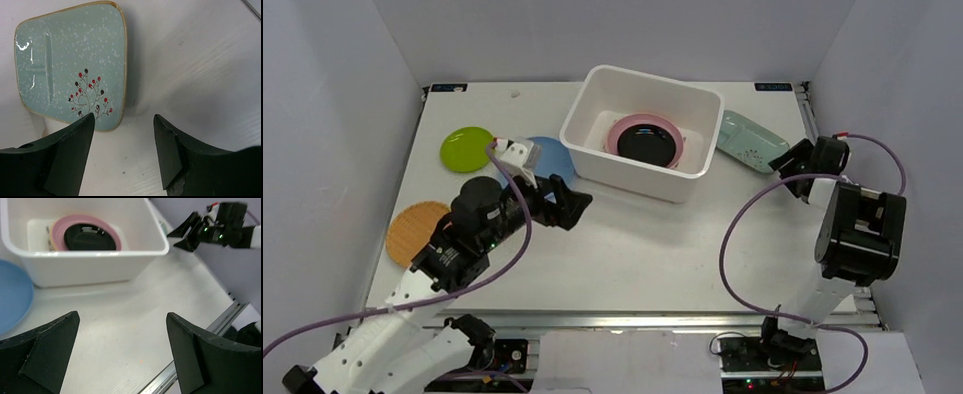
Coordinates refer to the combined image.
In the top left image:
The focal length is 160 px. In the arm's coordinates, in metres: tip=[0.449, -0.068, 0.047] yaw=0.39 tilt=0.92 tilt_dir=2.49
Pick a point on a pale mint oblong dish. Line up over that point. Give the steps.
Pale mint oblong dish: pixel (73, 61)
Spot straight below the gripper: (140, 112)
Gap right in the picture ≈ -0.094 m
Gap up in the picture ≈ 0.059 m
Picture right, in the arm's axes = (cos(yaw), sin(yaw)) = (cos(0.39), sin(0.39)) = (0.925, 0.380)
Picture up, in the arm's axes = (-sin(yaw), cos(yaw)) = (-0.380, 0.925)
Move = gap right × picture right + gap up × picture up = -0.094 × (0.925, 0.380) + 0.059 × (-0.380, 0.925) = (-0.109, 0.019) m
New position = tip + move = (0.449, -0.068) + (-0.109, 0.019) = (0.340, -0.049) m
Length of the move = √((-0.109)² + 0.019²) = 0.111 m
Lined up before the move (within 0.02 m)? 0.111 ≥ 0.02, so no
